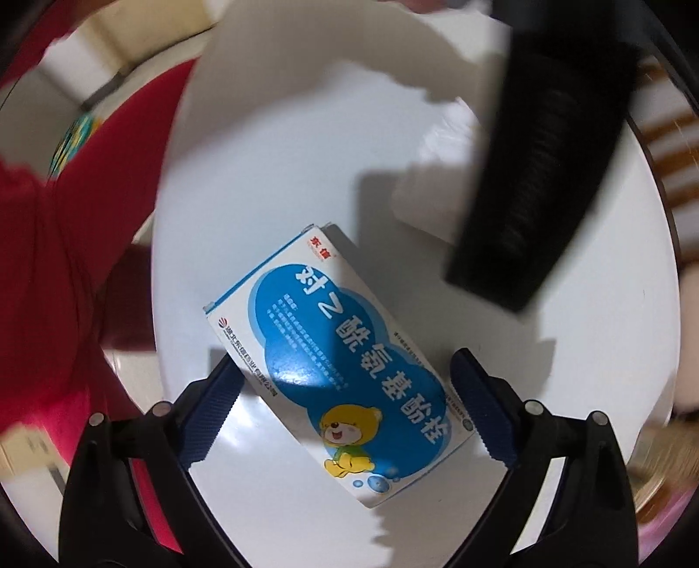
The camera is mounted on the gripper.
**How far into the scene is the surface at (302, 127), counting from the camera, in cm?**
14.1

**Please report the distance between the lens and the surface at (140, 321). (Unit: cm)**
40.4

**what's the real distance the surface at (375, 305) to the surface at (302, 127)
(Unit: cm)**
11.4

**Which one's nearer, the surface at (368, 394) or the surface at (484, 84)?**
surface at (368, 394)

